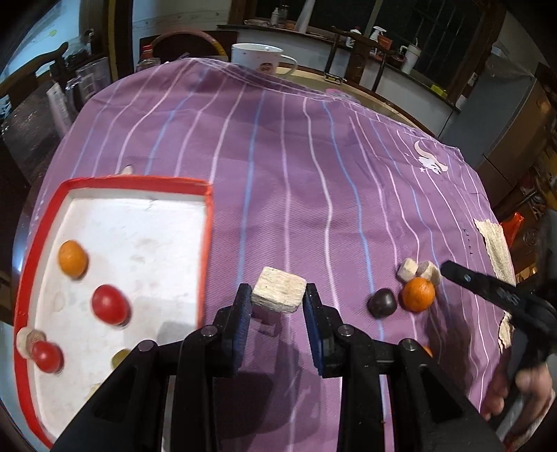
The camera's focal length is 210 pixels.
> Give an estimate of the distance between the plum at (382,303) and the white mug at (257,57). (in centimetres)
Approximately 42.8 centimetres
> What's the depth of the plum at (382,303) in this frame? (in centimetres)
Approximately 16.8 centimetres
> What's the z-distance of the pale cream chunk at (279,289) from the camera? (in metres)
Approximately 0.109 metres
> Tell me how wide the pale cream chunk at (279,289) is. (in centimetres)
Approximately 2.6 centimetres
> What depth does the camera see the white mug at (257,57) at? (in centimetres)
Approximately 29.4 centimetres
